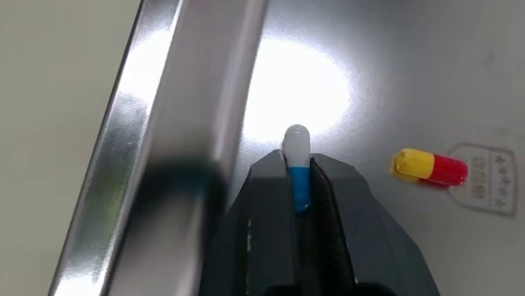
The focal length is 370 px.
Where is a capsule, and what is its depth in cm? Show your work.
Location: (416, 163)
Opposite edges: (395, 158), (466, 176)
Size in the image = sqrt((466 - 395)^2 + (176 - 158)^2) = 73 px
Real size: about 2.3 cm
Distance from the camera = focal length * real size / size in the image = 370 * 2.3 / 73 = 11.7 cm
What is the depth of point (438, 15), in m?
0.128
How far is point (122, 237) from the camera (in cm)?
8.3
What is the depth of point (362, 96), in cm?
11.8
